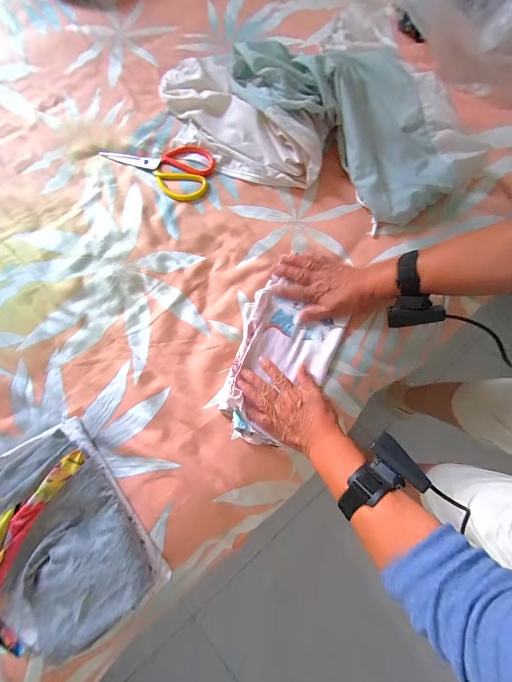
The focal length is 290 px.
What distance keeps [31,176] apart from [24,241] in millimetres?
144

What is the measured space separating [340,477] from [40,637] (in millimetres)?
396

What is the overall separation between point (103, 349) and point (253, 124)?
1.524 ft

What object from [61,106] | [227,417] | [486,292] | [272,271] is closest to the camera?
[486,292]

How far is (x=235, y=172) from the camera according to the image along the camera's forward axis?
0.543 metres

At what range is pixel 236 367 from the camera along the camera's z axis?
473 mm

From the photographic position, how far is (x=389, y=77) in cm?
51.7

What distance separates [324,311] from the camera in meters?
0.484

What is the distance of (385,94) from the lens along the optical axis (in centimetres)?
51.4

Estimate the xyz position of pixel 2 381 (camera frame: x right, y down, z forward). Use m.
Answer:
(-0.407, 0.064, 0.452)

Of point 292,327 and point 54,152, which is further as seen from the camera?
point 54,152

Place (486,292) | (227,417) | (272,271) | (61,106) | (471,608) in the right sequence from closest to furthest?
1. (471,608)
2. (486,292)
3. (227,417)
4. (272,271)
5. (61,106)

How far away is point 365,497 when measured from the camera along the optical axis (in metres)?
0.328

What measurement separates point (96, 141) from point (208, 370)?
1.637 feet

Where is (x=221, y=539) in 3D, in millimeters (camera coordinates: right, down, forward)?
(-54, 305, 454)

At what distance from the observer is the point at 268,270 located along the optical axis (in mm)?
514

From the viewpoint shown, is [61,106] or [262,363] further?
[61,106]

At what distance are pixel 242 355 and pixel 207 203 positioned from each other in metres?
0.285

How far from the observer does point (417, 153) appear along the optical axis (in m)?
0.512

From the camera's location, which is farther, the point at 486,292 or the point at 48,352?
the point at 48,352

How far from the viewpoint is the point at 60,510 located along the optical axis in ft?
1.217

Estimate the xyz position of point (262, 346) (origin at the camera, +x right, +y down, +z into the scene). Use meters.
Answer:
(0.009, 0.009, 0.480)

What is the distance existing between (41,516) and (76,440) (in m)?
0.096
